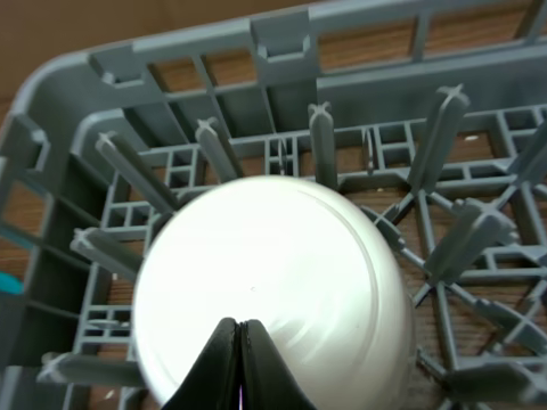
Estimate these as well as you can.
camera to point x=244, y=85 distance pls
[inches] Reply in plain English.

From the lens, point x=244, y=85 is about 8.5 inches away.

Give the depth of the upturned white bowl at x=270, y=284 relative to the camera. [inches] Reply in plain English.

From the lens, the upturned white bowl at x=270, y=284 is about 4.7 inches away.

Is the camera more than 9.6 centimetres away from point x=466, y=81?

Yes

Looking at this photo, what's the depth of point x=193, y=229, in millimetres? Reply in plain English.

The estimated depth of point x=193, y=229 from the camera is 134 millimetres.

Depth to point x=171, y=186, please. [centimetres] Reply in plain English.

The distance between the lens and point x=171, y=186 is 25.2 centimetres.

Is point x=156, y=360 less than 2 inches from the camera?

No

